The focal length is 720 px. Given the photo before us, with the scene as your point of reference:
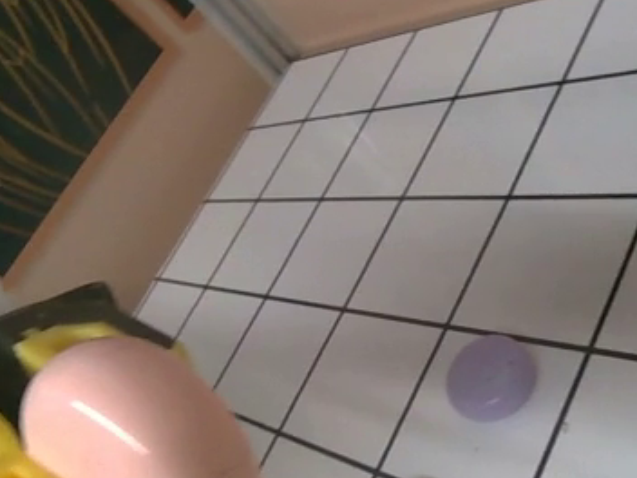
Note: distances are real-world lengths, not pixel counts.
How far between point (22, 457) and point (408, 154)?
0.487 meters

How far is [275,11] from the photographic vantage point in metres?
0.864

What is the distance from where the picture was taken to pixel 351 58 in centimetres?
76.0

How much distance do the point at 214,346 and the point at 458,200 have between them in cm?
24.4

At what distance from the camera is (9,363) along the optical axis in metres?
0.170

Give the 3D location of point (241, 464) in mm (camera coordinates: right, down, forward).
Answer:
(-12, 36, 110)

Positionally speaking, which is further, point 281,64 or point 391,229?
point 281,64

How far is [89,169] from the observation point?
785mm

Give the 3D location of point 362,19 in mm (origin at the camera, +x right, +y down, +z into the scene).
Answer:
(48, -234, 790)

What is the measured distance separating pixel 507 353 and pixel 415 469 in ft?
0.279

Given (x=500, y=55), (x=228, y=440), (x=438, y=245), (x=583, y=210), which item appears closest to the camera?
(x=228, y=440)

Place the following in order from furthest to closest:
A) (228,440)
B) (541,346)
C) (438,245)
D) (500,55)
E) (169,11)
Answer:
(169,11) > (500,55) > (438,245) > (541,346) > (228,440)

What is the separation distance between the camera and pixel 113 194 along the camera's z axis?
80.0 cm

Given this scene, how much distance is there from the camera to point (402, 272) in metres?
0.503

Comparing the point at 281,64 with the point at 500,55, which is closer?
the point at 500,55

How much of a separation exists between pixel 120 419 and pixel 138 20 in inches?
30.56

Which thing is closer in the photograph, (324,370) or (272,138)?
(324,370)

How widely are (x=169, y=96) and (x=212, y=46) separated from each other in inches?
3.40

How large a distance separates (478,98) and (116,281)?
1.423 ft

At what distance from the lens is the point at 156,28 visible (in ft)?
2.727

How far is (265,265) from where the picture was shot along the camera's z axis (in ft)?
2.071

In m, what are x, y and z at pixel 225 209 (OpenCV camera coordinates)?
(-0.095, -0.029, 0.747)

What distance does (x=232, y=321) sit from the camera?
0.613 m
